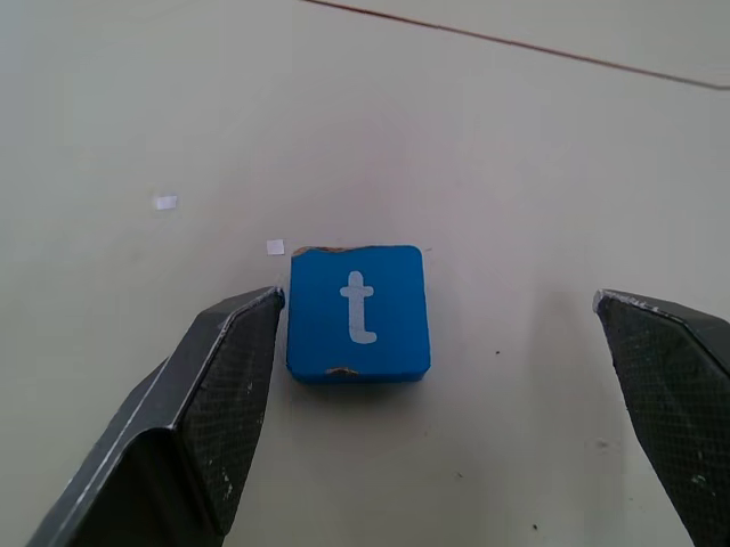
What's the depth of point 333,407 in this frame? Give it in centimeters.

The camera is 9.8 centimeters from point 333,407.

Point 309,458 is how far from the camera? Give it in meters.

0.091 meters or so.

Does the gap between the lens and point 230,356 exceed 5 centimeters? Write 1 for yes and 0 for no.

1

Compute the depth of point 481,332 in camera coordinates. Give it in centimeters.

It's about 10.7 centimeters away.

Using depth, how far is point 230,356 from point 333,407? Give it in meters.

0.035 meters

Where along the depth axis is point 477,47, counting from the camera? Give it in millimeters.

Roughly 157 millimeters.

